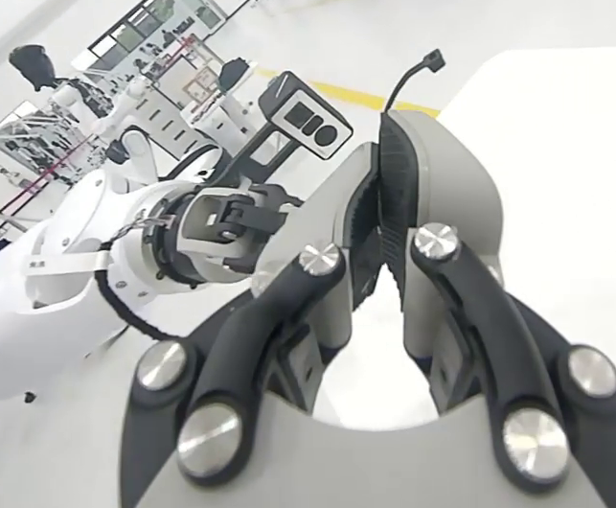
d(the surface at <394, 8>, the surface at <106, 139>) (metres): 2.32
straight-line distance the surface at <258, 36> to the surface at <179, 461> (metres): 5.88
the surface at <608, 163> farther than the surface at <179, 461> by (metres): 0.35
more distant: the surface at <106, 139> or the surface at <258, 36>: surface at <258, 36>
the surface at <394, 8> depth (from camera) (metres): 3.08
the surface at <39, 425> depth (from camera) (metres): 2.99
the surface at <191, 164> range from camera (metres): 2.96
